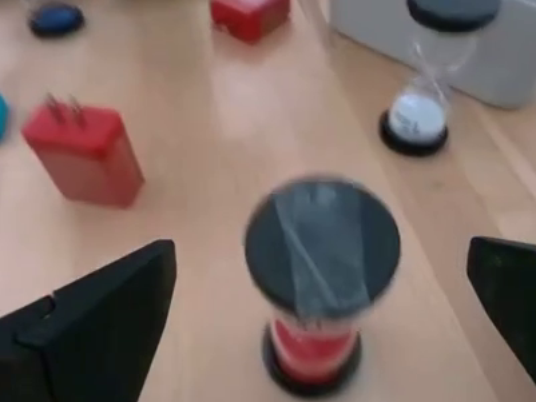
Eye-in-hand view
The red-sand timer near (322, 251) is placed, relative to the dark round cap near (453, 2), to the left in this shot.
The way the dark round cap near (453, 2) must go, vertically in the frame, to land at the red-sand timer is down.
the depth move for the dark round cap near (453, 2) to reach the red-sand timer, relative to the camera, is closer
